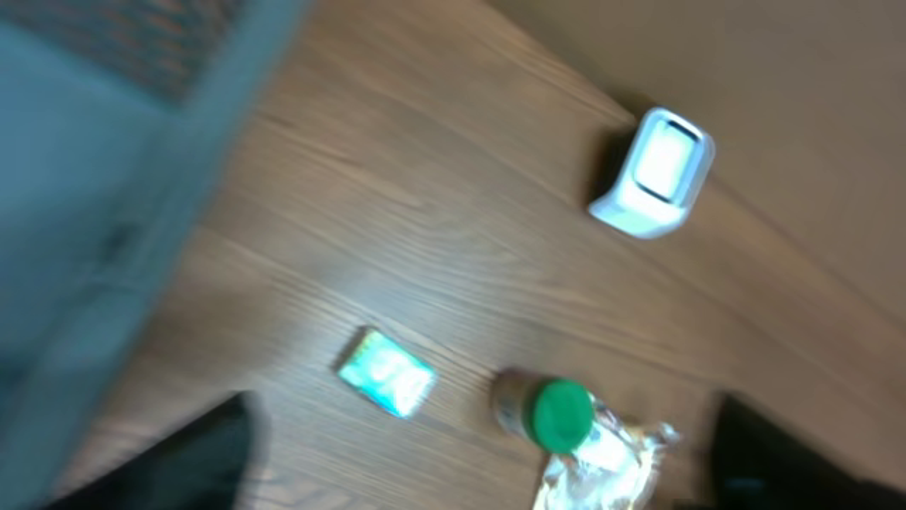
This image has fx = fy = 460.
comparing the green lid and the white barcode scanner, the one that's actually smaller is the green lid.
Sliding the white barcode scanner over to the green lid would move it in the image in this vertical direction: down.
